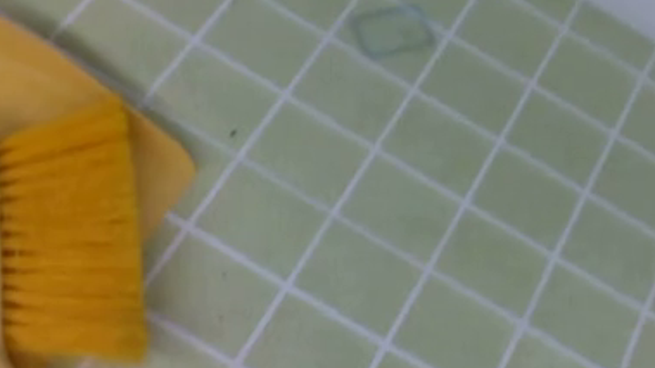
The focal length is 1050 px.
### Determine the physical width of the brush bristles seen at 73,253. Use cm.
5.5 centimetres

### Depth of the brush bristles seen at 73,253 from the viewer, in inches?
16.8 inches

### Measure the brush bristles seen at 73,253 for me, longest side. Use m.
0.106 metres

